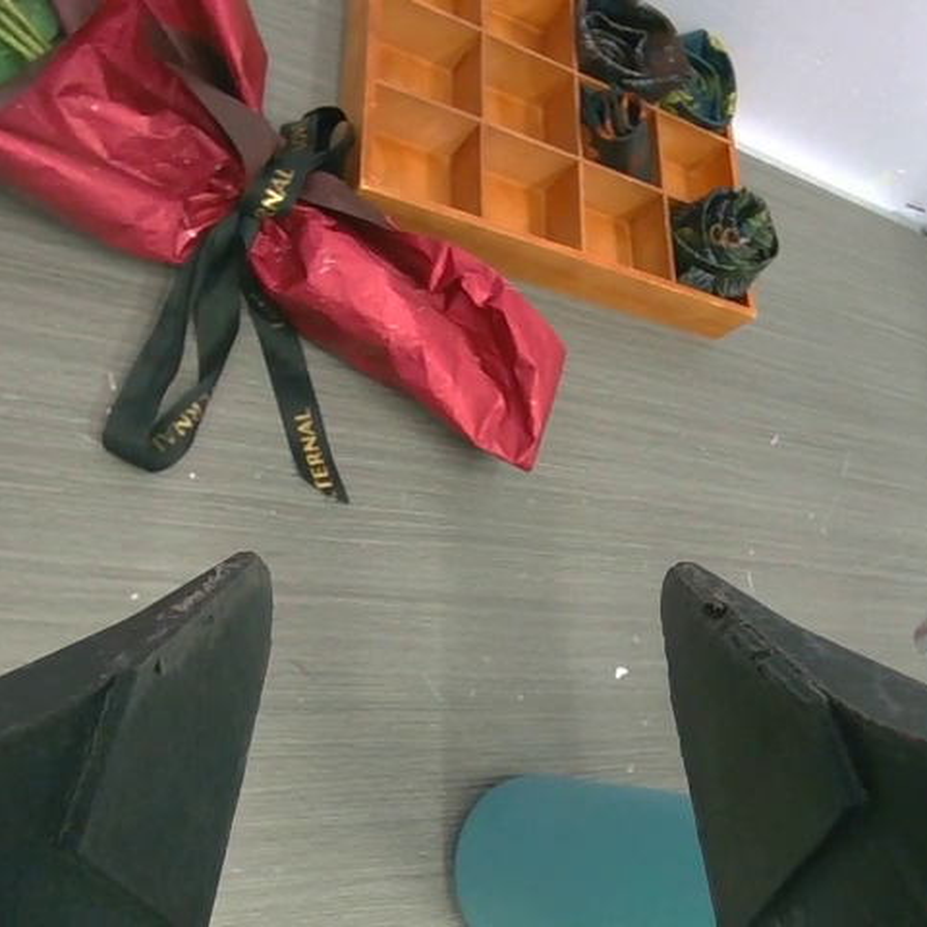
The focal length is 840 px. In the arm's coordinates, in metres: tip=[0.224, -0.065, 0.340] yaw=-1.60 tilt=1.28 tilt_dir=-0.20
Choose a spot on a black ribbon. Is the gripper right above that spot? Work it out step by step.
Black ribbon: at (149, 435)
Spot straight below the gripper: (147, 708)
Offset right in the image: about -0.019 m
Offset up in the image: about 0.141 m
Image right, in the arm's axes = (cos(yaw), sin(yaw)) = (cos(-1.60), sin(-1.60)) = (-0.029, -1.000)
Image up, in the arm's axes = (-sin(yaw), cos(yaw)) = (1.000, -0.029)
Move = offset right * image right + offset up * image up = -0.019 * (-0.029, -1.000) + 0.141 * (1.000, -0.029) = (0.142, 0.015) m
Target = tip + move = (0.224, -0.065) + (0.142, 0.015) = (0.366, -0.050) m
Length of the move = sqrt(0.142^2 + 0.015^2) = 0.143 m
Lined up (within 0.02 m)? 0.143 >= 0.02, so no
